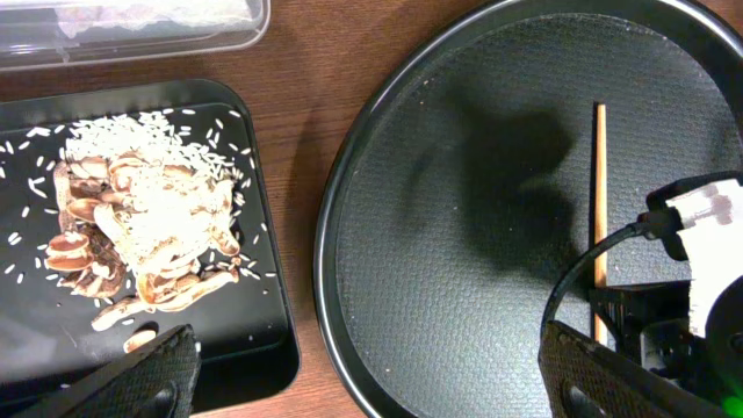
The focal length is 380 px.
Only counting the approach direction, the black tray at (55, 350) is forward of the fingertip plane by 10.3 cm.
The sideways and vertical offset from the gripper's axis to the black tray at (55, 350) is 20.2 cm left and 11.3 cm down.
